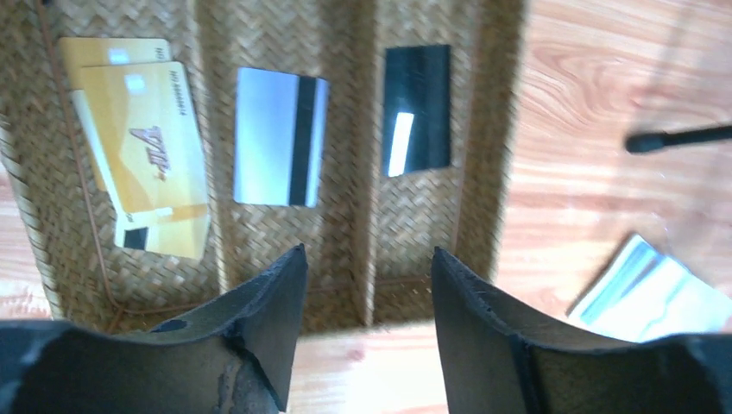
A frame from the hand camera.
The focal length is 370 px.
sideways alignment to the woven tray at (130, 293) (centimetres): 16.5 to the left
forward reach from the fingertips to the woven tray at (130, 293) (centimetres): 3.4
